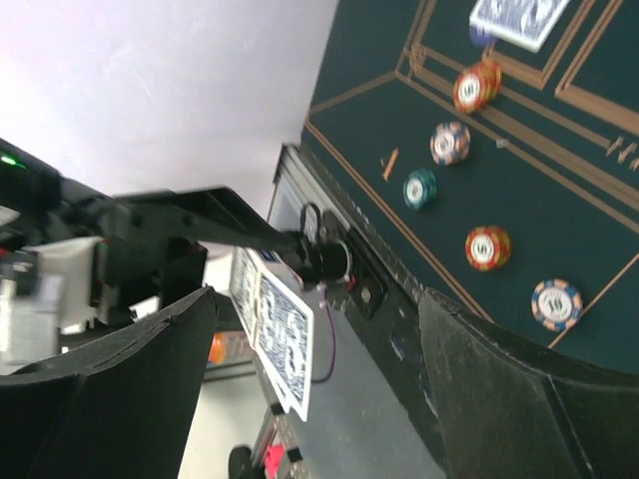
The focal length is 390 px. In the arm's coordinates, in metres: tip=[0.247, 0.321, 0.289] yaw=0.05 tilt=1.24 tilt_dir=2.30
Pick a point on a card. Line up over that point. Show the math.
Card: at (522, 22)
Going straight down, the gripper lands: right of the image
Gap right in the image ≈ -0.093 m
Gap up in the image ≈ 0.213 m
Image right, in the arm's axes = (cos(yaw), sin(yaw)) = (cos(0.05), sin(0.05)) = (0.999, 0.050)
Image up, in the arm's axes = (-sin(yaw), cos(yaw)) = (-0.050, 0.999)
Move = gap right × image right + gap up × image up = -0.093 × (0.999, 0.050) + 0.213 × (-0.050, 0.999) = (-0.104, 0.208) m
Goal = tip + move = (0.247, 0.321) + (-0.104, 0.208) = (0.143, 0.529) m
Distance to move = √((-0.104)² + 0.208²) = 0.233 m
Already lined up (within 0.02 m)? 0.233 ≥ 0.02, so no
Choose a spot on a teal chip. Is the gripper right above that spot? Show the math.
Teal chip: at (420, 185)
Going straight down, the gripper lands: right of the image
Gap right in the image ≈ -0.212 m
Gap up in the image ≈ 0.077 m
Image right, in the arm's axes = (cos(yaw), sin(yaw)) = (cos(0.05), sin(0.05)) = (0.999, 0.050)
Image up, in the arm's axes = (-sin(yaw), cos(yaw)) = (-0.050, 0.999)
Move = gap right × image right + gap up × image up = -0.212 × (0.999, 0.050) + 0.077 × (-0.050, 0.999) = (-0.216, 0.066) m
Goal = tip + move = (0.247, 0.321) + (-0.216, 0.066) = (0.031, 0.387) m
Distance to move = √((-0.216)² + 0.066²) = 0.226 m
Lined up (within 0.02 m)? 0.226 ≥ 0.02, so no
